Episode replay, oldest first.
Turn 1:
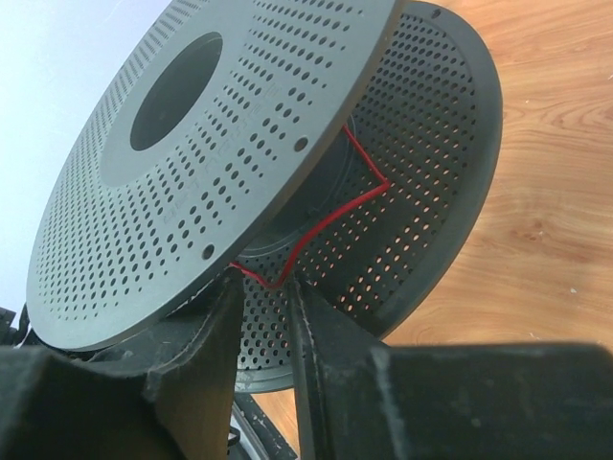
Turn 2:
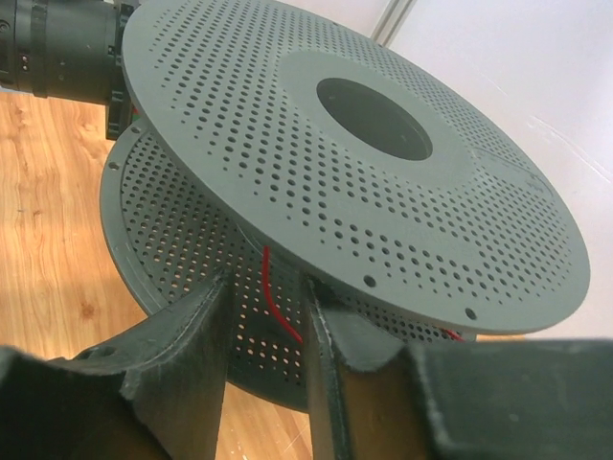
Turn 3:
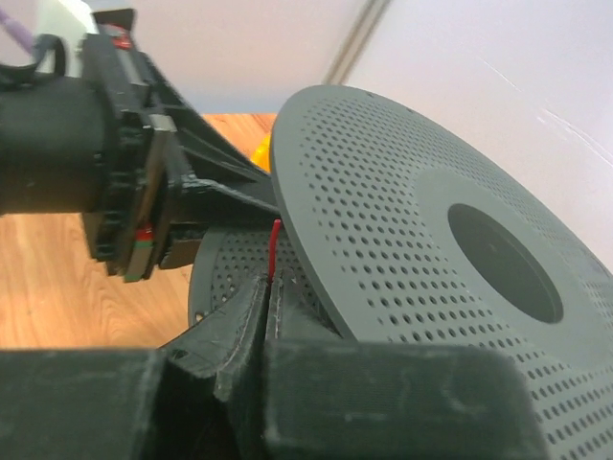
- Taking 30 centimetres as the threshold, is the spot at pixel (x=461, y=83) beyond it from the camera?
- Yes
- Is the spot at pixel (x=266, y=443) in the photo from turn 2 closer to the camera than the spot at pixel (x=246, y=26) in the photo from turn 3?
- Yes
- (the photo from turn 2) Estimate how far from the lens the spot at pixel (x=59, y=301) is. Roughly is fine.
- 37 centimetres
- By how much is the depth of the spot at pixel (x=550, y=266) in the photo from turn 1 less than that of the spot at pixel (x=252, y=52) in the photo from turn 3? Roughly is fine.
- 33 centimetres
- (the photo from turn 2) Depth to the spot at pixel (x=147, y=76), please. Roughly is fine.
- 11 centimetres
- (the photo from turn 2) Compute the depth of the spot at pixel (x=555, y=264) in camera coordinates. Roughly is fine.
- 14 centimetres
